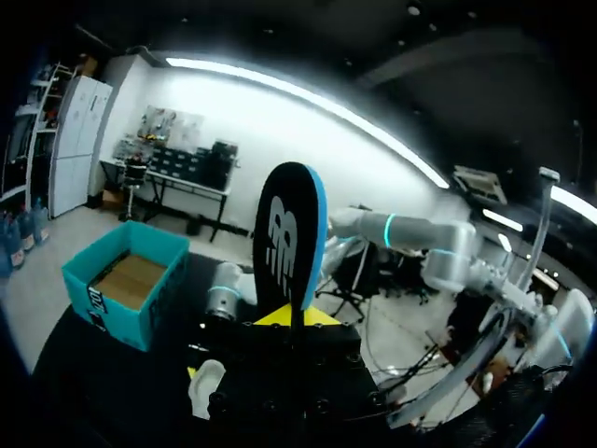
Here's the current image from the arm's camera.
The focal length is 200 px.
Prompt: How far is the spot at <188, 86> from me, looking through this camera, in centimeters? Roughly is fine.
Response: ~217 centimeters.

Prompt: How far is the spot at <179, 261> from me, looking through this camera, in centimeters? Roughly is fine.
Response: ~55 centimeters.

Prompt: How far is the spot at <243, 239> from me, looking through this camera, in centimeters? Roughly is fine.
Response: ~320 centimeters.

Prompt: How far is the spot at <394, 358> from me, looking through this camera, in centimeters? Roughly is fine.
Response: ~160 centimeters.

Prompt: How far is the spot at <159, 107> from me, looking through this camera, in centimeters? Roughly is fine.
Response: ~215 centimeters.

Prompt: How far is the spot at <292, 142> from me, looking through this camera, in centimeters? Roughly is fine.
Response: ~289 centimeters.

